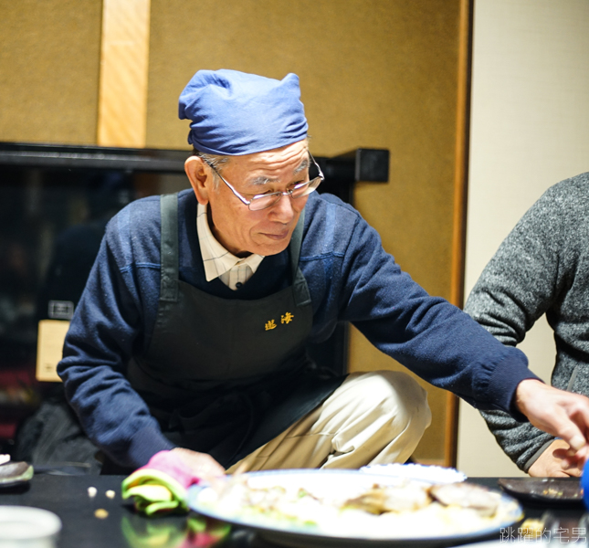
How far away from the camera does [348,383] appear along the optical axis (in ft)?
4.60

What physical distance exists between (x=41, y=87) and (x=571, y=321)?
1.79m

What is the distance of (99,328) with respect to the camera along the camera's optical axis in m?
1.21

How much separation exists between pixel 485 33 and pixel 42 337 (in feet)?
5.57

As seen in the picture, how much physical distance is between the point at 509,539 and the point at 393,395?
66cm

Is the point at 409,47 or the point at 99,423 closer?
the point at 99,423

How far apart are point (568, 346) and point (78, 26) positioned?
5.96 feet

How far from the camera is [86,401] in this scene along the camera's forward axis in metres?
1.11

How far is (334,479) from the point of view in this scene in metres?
0.81

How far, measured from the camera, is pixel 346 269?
136 centimetres

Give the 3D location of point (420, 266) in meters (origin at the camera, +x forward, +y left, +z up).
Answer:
(2.32, -0.46, 0.03)

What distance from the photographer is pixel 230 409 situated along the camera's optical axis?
1448 millimetres

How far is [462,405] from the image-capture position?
6.63 feet

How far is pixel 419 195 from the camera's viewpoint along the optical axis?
2326mm

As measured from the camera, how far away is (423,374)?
123 cm

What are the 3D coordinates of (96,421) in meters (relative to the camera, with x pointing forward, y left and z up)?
(1.08, 0.34, -0.25)

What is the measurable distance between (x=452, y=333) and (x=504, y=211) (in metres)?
0.97

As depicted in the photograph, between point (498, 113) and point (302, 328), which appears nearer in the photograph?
point (302, 328)

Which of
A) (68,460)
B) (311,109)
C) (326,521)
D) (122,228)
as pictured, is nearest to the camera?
(326,521)

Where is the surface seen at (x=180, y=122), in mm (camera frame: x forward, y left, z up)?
(2203, 394, 522)

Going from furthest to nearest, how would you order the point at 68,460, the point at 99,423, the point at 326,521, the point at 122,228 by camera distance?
the point at 68,460 → the point at 122,228 → the point at 99,423 → the point at 326,521

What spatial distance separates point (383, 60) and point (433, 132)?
316 mm

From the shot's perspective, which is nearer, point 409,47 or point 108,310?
point 108,310
